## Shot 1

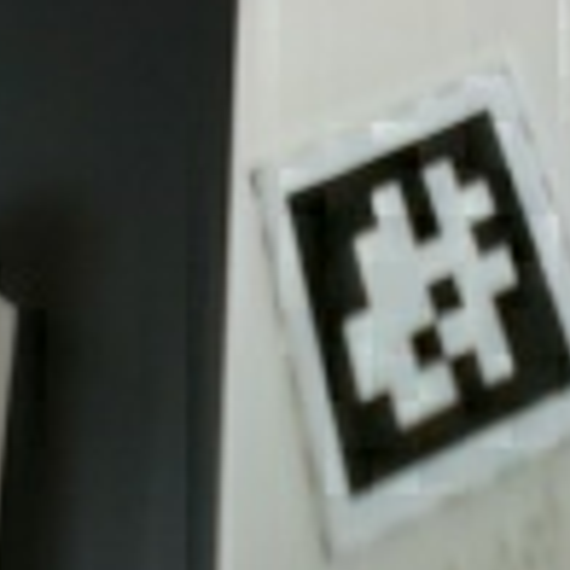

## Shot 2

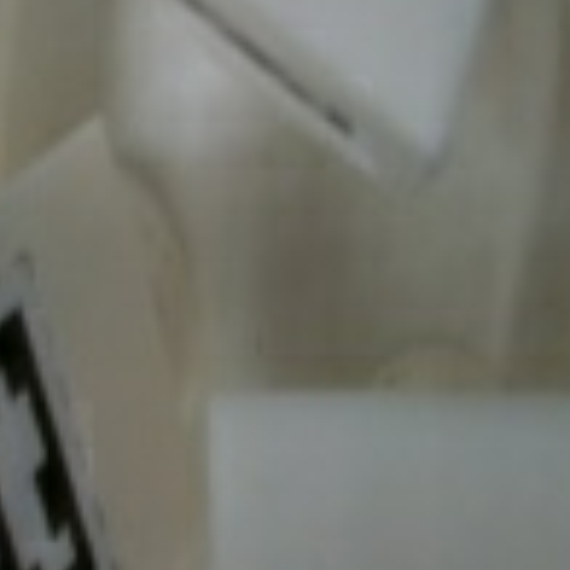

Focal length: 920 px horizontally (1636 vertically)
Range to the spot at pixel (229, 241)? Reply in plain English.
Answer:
147mm, roughly.
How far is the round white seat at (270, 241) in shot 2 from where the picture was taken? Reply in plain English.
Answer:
It's about 146mm away.
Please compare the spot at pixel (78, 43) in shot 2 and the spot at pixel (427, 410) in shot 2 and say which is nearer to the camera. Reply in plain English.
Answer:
the spot at pixel (427, 410) in shot 2
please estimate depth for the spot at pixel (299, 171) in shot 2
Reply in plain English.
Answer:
The camera is 144mm from the spot at pixel (299, 171) in shot 2.
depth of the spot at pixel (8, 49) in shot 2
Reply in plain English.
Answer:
Around 140mm.
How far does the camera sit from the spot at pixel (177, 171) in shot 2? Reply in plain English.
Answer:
Around 148mm.
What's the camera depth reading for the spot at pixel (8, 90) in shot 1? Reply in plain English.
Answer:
228mm or so.
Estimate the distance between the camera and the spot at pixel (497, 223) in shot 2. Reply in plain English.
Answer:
139mm, roughly.
